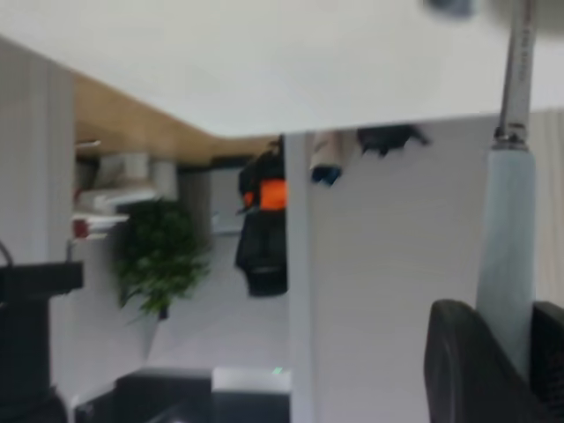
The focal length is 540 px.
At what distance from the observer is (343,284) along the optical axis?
1709mm

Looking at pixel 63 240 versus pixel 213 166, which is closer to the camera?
pixel 63 240

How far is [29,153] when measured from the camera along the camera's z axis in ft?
6.03

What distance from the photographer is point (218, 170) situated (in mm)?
6456

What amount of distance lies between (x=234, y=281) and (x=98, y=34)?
6017 millimetres

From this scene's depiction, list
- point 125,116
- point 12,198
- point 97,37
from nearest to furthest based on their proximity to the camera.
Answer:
point 97,37, point 12,198, point 125,116

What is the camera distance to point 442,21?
365 millimetres

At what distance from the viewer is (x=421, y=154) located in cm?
156.4

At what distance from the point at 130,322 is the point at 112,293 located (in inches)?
19.68

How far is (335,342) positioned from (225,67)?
142.2 centimetres

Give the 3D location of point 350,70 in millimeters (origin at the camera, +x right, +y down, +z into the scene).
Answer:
(52, -125, 455)

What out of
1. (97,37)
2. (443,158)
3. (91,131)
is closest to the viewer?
(97,37)

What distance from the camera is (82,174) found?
6423 millimetres

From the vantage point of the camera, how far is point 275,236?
4162 millimetres

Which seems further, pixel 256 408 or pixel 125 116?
pixel 256 408

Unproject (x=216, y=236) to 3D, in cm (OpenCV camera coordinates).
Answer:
(-84.4, 22.1, 636.3)

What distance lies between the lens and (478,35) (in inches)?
15.40

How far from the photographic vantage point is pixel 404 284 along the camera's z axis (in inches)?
64.44

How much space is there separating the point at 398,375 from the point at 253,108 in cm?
132.0

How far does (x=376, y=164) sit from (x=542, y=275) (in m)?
0.57

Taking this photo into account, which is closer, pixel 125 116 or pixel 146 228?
pixel 125 116

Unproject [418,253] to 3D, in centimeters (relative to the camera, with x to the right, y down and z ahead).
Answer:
(38.8, 10.6, 160.9)

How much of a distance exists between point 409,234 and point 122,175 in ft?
17.12
